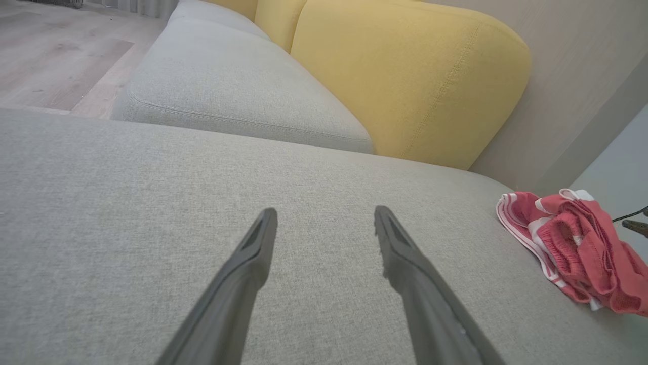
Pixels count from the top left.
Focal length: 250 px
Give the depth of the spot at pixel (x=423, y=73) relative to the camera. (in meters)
That's 0.572 m.

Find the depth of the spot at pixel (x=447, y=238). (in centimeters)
The spot at pixel (x=447, y=238) sits about 27.2 cm away.

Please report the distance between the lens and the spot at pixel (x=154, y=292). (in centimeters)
That's 13.6 cm.

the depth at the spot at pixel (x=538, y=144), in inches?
I'd say 25.0 in.

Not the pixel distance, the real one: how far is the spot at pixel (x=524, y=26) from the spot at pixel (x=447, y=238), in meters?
About 0.778 m, straight-line.

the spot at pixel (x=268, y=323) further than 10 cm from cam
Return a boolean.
True

